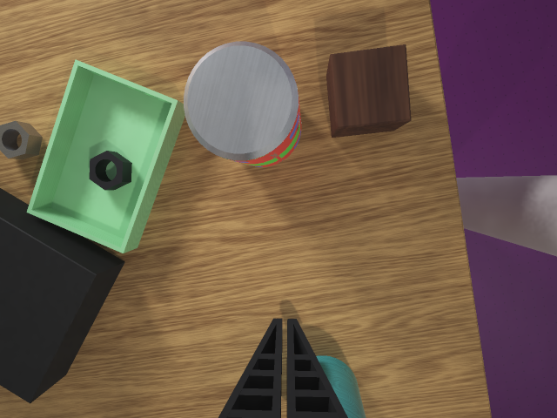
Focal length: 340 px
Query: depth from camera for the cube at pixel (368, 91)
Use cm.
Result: 25.7 cm
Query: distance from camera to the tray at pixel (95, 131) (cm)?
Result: 33.3 cm
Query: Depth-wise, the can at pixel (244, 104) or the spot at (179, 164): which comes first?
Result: The can at pixel (244, 104)
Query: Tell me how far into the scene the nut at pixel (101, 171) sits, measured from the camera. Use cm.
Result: 32.8 cm
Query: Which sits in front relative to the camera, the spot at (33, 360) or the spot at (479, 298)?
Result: The spot at (33, 360)
